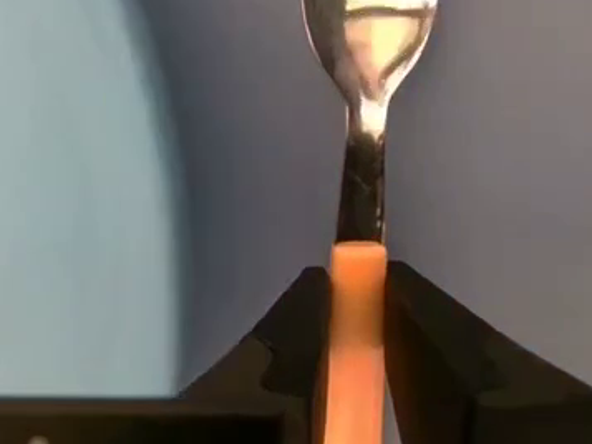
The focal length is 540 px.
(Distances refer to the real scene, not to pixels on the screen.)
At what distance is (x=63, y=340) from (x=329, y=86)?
0.323 ft

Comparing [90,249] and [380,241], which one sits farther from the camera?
[90,249]

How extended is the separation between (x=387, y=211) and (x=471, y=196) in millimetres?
18

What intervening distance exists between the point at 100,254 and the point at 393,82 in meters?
0.082

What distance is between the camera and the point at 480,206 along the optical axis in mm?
110

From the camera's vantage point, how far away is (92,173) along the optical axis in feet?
0.410

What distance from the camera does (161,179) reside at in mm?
121

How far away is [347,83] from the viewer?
0.326 ft

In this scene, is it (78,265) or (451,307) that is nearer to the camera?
(451,307)

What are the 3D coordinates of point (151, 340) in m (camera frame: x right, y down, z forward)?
(-0.035, 0.029, 0.131)

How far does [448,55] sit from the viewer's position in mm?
103

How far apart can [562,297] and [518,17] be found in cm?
5.7

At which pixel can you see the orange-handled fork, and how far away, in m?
(373, 9), 0.096 m

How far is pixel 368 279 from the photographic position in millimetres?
98

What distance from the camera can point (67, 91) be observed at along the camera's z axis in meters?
0.121

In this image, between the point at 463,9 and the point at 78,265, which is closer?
the point at 463,9

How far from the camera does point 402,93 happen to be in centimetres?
10.7

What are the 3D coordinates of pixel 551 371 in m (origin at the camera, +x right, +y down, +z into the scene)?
(0.030, 0.018, 0.064)
